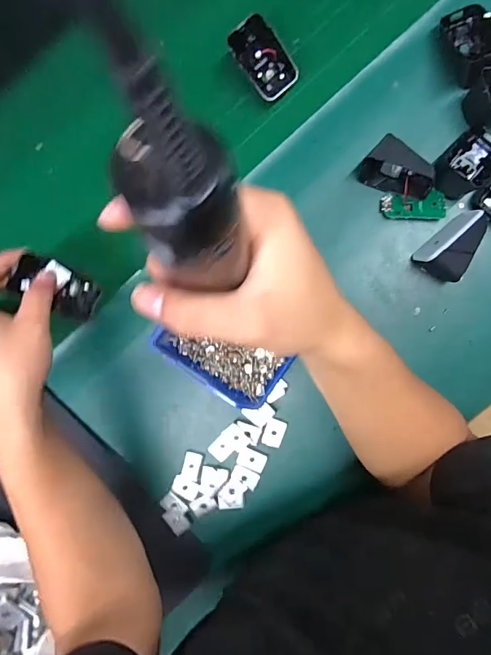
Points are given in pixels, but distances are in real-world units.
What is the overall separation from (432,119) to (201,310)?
1.170 ft

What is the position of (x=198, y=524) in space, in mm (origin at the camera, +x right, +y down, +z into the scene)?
(-48, 212, 444)

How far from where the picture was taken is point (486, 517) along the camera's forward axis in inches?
8.64

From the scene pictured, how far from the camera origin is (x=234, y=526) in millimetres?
438

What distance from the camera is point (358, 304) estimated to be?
1.387 feet

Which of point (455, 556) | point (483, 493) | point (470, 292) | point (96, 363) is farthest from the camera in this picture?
point (96, 363)

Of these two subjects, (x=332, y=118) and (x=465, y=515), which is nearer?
(x=465, y=515)

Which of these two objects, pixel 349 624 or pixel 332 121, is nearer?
pixel 349 624

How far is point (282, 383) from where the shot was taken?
0.430 meters

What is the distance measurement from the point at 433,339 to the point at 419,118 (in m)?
0.226

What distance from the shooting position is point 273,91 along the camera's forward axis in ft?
1.379

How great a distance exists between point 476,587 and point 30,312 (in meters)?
0.357

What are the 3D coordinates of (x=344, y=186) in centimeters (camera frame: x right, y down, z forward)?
(10.6, -14.9, 42.0)

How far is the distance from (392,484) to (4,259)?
370 mm

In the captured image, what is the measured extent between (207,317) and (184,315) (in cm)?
1.0

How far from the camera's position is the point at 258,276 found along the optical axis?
7.64 inches

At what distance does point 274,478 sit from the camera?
0.432m

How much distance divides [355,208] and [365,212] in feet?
0.036

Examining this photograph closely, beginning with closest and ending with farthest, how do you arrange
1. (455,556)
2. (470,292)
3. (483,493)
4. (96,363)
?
(455,556), (483,493), (470,292), (96,363)

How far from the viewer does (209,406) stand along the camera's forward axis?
0.439 m

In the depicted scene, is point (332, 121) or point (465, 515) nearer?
point (465, 515)

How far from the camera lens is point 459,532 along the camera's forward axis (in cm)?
22.4

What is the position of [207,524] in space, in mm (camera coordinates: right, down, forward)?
(-38, 212, 443)
